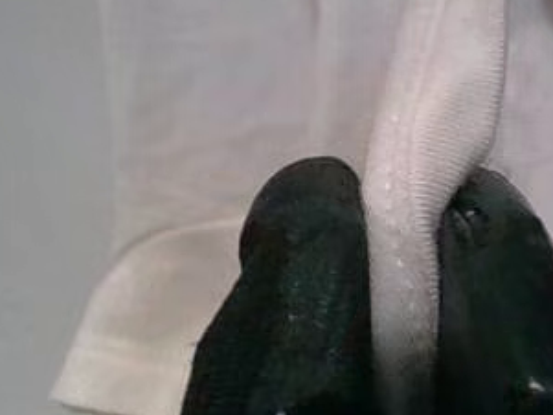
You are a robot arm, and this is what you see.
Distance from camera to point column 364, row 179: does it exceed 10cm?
No.
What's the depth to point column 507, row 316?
About 6.2cm.
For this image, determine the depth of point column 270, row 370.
About 6.2cm.
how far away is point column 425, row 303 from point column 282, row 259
About 1.5cm.
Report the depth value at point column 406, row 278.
About 7.2cm.
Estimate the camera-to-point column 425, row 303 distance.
About 7.2cm.
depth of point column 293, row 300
About 6.6cm.
